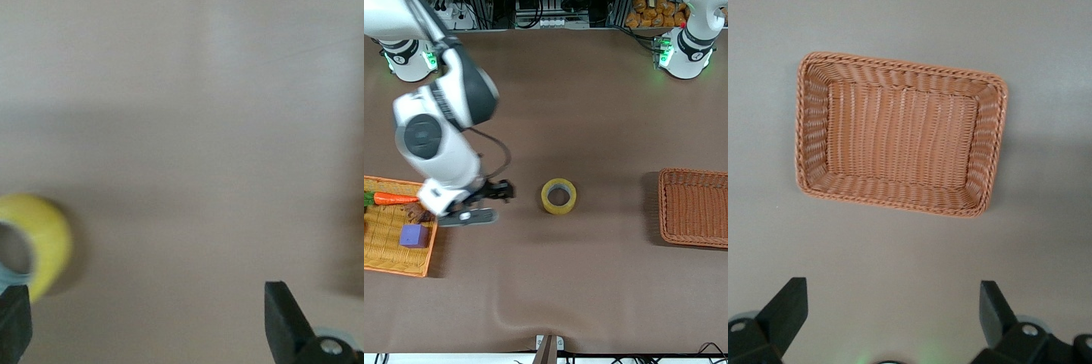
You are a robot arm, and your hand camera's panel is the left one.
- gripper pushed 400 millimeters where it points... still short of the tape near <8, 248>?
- No
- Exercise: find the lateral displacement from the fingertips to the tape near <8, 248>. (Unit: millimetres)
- 167 millimeters to the left
